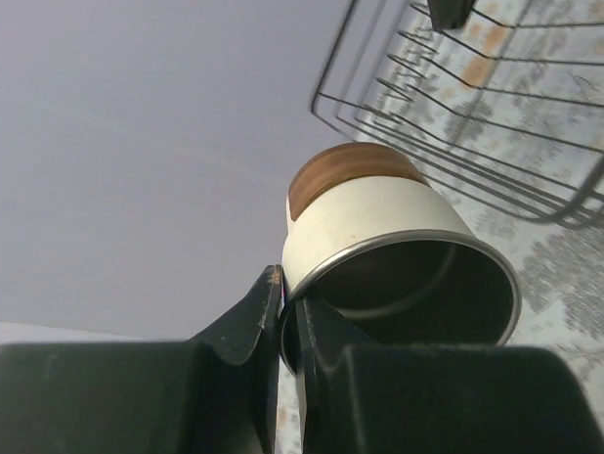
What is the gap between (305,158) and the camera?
0.651 metres

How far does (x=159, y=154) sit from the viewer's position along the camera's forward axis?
1.882ft

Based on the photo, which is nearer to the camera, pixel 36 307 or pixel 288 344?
pixel 288 344

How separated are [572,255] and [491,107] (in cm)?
18.1

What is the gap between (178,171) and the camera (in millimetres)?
595

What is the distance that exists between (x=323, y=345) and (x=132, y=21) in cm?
54.8

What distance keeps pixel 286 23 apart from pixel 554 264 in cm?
46.0

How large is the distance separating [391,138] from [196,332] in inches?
20.42

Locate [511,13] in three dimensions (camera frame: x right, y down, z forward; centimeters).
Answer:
(22.3, -22.7, 41.1)

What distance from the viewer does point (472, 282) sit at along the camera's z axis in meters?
0.145

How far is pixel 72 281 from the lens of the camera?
2.059 feet

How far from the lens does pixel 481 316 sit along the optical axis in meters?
0.142

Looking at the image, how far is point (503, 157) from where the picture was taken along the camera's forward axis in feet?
1.232

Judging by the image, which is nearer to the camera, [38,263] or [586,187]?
[586,187]

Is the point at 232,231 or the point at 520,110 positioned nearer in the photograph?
the point at 520,110

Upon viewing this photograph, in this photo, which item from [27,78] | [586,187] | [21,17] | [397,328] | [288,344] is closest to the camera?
[288,344]

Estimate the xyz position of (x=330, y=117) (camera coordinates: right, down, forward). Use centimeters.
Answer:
(4.7, -17.8, 63.0)

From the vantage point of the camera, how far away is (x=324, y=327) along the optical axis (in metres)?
0.087

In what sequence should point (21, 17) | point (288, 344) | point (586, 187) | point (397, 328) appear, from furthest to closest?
1. point (21, 17)
2. point (586, 187)
3. point (397, 328)
4. point (288, 344)

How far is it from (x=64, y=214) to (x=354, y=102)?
1.599ft

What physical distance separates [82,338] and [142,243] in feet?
0.712

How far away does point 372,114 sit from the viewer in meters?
0.606

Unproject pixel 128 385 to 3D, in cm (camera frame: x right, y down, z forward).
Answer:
(-1.4, 1.3, 3.1)
